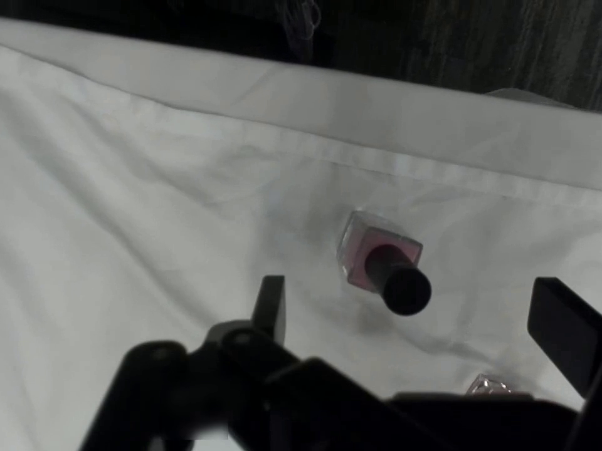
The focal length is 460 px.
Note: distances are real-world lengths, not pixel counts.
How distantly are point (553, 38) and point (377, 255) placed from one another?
1295 millimetres

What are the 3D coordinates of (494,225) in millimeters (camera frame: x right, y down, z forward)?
(101, 0, 237)

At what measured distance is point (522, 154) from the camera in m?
0.23

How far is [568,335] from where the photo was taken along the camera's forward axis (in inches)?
5.20

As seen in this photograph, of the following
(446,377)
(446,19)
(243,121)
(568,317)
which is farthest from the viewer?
(446,19)

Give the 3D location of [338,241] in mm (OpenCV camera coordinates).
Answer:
(19, 8, 236)

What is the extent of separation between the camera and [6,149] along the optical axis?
22.4cm

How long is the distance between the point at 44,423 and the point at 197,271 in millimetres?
117

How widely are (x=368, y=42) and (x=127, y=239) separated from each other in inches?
42.60

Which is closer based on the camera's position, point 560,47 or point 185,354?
point 185,354

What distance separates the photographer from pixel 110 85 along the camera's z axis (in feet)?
0.73

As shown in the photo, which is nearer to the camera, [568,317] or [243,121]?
[568,317]

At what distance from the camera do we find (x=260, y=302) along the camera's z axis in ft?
0.45

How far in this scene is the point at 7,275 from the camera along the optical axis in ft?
0.77

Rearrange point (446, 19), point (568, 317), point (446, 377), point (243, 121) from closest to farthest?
point (568, 317), point (243, 121), point (446, 377), point (446, 19)

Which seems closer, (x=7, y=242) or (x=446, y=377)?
(x=7, y=242)

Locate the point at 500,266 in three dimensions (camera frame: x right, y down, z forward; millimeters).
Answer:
(106, 22, 241)

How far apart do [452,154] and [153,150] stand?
14.8 centimetres

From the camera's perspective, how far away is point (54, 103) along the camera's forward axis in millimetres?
222

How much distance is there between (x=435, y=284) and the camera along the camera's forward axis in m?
0.24

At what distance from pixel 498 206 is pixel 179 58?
0.17 meters

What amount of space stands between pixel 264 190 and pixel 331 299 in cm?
6.7

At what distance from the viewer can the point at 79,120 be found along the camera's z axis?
0.732 feet
